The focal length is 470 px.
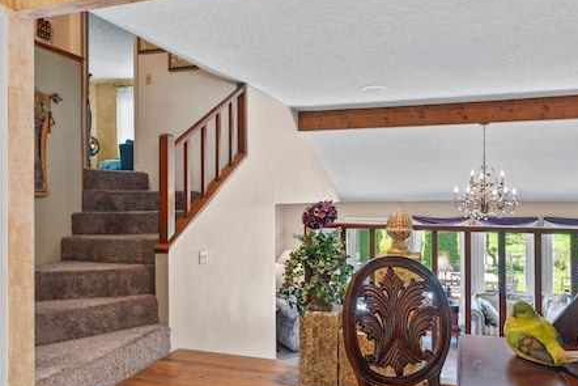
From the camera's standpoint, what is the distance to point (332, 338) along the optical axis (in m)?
2.84

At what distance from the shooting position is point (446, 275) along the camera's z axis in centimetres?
835

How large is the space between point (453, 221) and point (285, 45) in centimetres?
537

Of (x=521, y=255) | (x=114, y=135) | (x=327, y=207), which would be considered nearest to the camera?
(x=327, y=207)

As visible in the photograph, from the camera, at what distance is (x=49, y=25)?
13.6 ft

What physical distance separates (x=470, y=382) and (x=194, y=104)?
422 centimetres

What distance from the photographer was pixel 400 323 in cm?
175

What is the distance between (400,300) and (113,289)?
253 centimetres

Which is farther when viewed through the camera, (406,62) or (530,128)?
(530,128)

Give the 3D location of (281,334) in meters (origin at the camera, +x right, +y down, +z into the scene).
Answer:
(-0.09, 2.04, 6.81)

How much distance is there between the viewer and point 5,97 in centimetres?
229

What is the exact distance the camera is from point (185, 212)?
3802mm

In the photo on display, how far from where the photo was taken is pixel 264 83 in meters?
4.50

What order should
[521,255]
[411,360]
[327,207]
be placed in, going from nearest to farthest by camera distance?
1. [411,360]
2. [327,207]
3. [521,255]

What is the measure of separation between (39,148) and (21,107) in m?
1.74

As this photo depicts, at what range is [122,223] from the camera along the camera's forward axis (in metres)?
4.34

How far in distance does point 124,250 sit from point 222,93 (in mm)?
1842

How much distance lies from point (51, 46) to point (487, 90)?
3.95 metres

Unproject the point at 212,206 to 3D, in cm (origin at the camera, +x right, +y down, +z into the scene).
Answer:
(-63, 11, 400)

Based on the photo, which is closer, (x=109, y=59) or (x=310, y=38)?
(x=310, y=38)

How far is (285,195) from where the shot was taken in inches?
217

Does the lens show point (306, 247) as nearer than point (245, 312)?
Yes

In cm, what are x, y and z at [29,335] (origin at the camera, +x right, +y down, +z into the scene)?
(-128, 71, 244)
